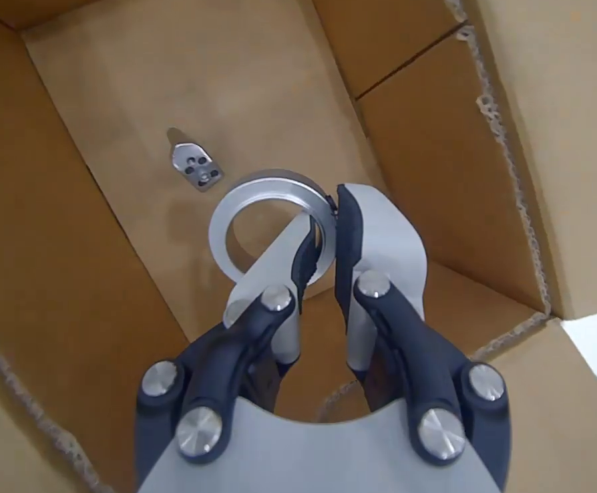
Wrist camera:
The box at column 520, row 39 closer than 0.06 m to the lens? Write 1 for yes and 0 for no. 0
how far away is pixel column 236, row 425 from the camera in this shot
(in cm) 6.6 cm
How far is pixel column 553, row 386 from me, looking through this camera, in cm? 15.5 cm
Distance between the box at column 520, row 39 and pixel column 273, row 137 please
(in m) 0.193 m
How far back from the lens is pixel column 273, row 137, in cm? 26.7 cm
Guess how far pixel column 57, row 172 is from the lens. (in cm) 21.0 cm
